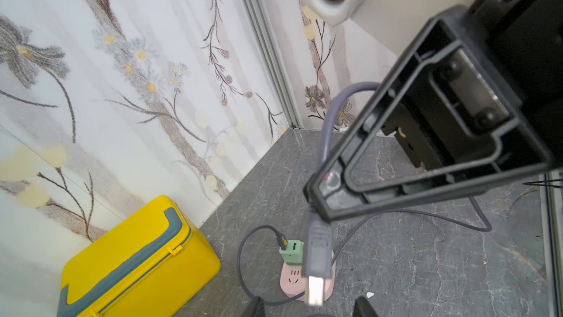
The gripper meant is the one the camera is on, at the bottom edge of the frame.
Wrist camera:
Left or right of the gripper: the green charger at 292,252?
Left
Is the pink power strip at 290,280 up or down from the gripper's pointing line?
Down
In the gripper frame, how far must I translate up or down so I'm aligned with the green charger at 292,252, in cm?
Down by 19.5 cm
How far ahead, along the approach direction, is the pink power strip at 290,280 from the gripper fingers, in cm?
22.4 cm
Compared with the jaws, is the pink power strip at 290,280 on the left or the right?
Left
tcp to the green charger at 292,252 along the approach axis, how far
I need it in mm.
238 mm
